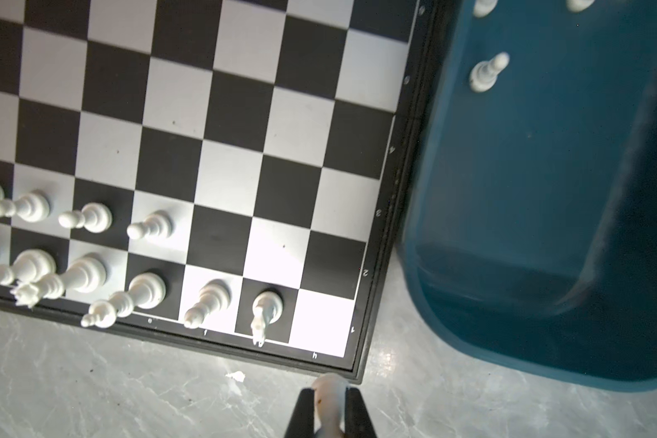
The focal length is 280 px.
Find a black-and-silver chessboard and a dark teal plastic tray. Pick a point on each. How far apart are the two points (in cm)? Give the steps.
Black-and-silver chessboard: pixel (226, 113), depth ≈ 16.3 cm
Dark teal plastic tray: pixel (570, 233), depth ≈ 19.0 cm
Gap across the image ≈ 23.3 cm
Depth gap = 19.0 − 16.3 = 2.7 cm
Distance = √(gap across the image² + depth gap²) = √(23.3² + 2.7²) = 23.5 cm
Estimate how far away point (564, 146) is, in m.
0.184
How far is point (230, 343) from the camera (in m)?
0.180
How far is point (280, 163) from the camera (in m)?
0.167
